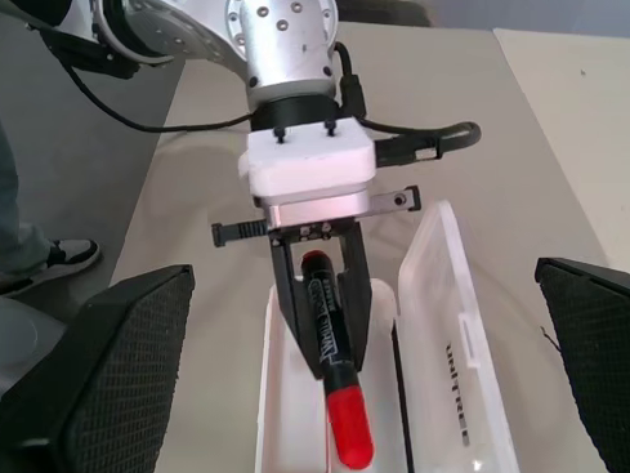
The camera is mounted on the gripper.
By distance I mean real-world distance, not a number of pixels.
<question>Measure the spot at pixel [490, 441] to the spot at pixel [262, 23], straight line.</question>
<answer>219 mm</answer>
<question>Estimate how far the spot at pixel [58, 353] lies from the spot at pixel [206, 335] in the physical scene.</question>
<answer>Roughly 269 mm.</answer>
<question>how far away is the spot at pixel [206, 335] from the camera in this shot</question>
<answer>Roughly 328 mm.</answer>
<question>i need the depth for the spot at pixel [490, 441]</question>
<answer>Depth: 200 mm.</answer>
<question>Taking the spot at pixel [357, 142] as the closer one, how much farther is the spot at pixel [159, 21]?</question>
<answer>Around 69 mm, I think.</answer>
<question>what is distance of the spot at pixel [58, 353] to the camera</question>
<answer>Estimated at 66 mm.</answer>
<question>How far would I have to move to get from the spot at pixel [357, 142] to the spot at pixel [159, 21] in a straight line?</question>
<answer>Somewhere around 149 mm.</answer>
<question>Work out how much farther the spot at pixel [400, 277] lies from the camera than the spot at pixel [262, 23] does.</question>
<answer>I'd say 78 mm.</answer>
